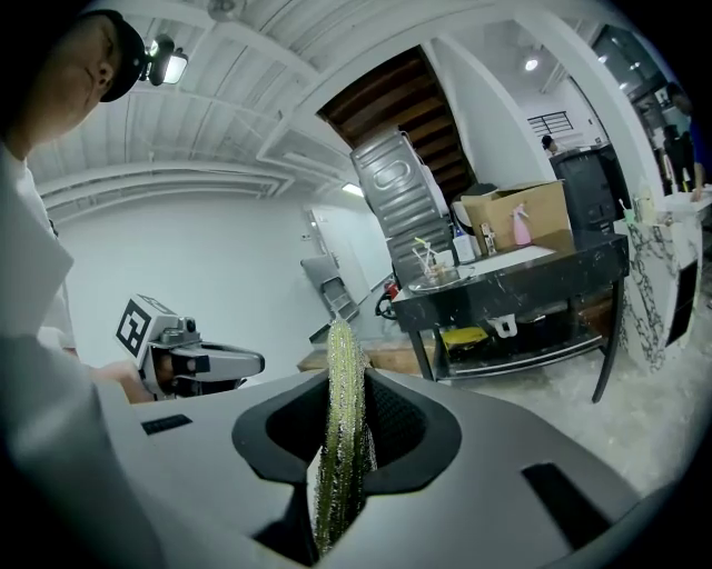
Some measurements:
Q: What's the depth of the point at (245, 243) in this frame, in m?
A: Roughly 1.822 metres from the viewpoint.
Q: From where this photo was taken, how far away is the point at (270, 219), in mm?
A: Around 2197 millimetres.
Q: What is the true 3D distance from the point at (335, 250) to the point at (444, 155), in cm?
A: They're about 238.7 centimetres apart.
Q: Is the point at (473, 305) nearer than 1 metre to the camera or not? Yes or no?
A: Yes
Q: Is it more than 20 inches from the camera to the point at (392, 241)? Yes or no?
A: Yes
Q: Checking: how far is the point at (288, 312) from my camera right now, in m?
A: The depth is 2.071 metres.
